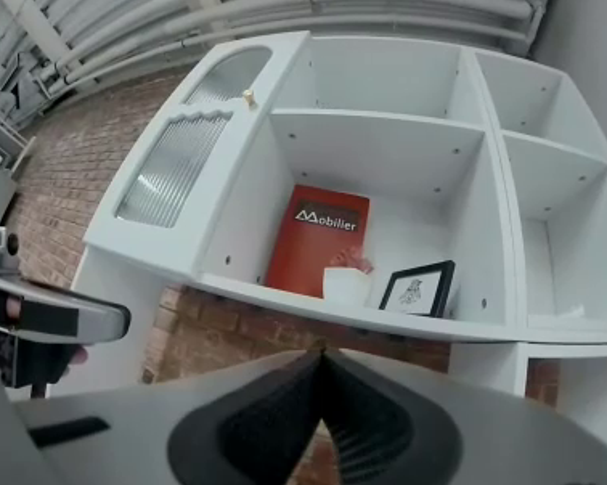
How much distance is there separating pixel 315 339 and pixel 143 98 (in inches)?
67.83

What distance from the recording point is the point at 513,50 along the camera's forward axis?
78.2cm

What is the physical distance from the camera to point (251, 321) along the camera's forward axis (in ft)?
1.98

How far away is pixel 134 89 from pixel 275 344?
1.99 meters

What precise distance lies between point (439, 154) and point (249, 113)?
1.192ft

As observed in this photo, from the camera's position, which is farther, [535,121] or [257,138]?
[535,121]

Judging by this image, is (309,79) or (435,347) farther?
(309,79)

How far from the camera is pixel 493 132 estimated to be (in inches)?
12.35

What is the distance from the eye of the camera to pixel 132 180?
425mm

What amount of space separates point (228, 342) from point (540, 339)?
24.64 inches

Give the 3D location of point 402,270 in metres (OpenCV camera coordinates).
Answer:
(0.203, 0.060, 0.476)

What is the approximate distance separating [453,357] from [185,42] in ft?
6.39

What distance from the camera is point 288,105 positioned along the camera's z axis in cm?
49.5

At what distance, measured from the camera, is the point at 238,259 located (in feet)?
1.35

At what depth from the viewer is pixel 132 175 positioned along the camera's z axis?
1.402 ft

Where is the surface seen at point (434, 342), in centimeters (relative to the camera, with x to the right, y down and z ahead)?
(29.4, 23.3, 48.9)

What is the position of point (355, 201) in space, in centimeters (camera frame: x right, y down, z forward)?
(11.3, -8.9, 51.2)

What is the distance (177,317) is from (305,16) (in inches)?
56.44

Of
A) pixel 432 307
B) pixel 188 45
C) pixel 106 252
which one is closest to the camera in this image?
pixel 432 307

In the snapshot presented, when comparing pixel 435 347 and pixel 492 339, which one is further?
pixel 435 347

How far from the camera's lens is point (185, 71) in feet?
4.26

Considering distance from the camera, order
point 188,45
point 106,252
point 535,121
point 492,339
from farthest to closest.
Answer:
point 188,45 → point 535,121 → point 106,252 → point 492,339

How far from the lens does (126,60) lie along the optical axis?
132.7 cm
